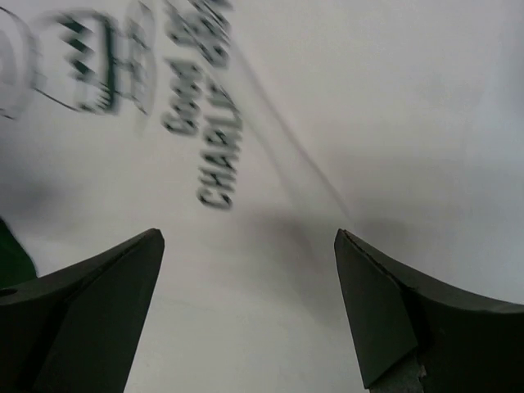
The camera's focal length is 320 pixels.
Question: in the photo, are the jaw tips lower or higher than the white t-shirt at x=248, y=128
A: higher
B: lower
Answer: B

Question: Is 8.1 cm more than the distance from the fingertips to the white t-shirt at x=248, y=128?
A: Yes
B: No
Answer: B

